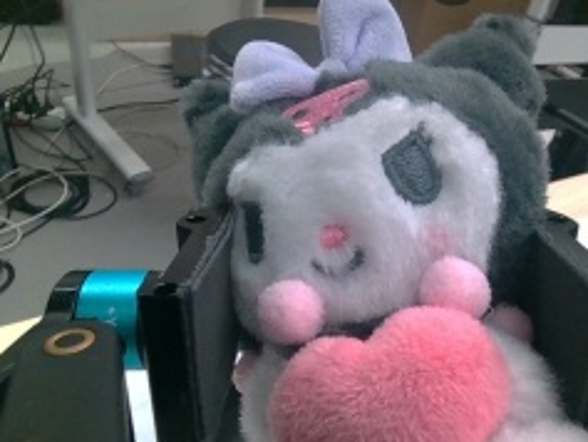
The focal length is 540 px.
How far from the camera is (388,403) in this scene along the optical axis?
0.211ft

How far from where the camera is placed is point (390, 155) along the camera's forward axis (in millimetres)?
89

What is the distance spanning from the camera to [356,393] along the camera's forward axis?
2.61 inches

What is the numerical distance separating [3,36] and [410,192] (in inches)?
97.24

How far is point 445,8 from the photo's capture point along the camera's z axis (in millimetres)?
2327

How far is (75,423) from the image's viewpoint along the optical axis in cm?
5.6

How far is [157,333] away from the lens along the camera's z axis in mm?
78

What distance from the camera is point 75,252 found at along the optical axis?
1325mm

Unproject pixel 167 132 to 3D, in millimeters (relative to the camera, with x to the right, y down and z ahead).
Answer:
(-411, -287, 1802)

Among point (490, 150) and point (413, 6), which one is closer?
point (490, 150)

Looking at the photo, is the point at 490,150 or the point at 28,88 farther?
the point at 28,88

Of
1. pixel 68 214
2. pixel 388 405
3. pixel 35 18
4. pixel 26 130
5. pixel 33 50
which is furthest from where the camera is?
pixel 35 18

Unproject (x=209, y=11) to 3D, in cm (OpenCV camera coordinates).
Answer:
(-25.7, -64.4, 169.6)

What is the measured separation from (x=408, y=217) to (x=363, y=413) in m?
0.034

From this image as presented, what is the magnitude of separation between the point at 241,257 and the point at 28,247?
1370 millimetres

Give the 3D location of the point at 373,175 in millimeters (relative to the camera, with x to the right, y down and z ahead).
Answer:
(13, -7, 87)

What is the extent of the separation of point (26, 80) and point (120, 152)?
0.556 meters

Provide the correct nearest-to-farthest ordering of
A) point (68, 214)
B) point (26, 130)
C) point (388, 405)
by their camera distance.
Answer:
1. point (388, 405)
2. point (68, 214)
3. point (26, 130)

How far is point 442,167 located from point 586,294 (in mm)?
29

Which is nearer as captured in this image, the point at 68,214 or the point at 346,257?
the point at 346,257

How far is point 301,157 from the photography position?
9.2 centimetres

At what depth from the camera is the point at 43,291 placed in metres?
1.216

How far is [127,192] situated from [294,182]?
151.1 centimetres
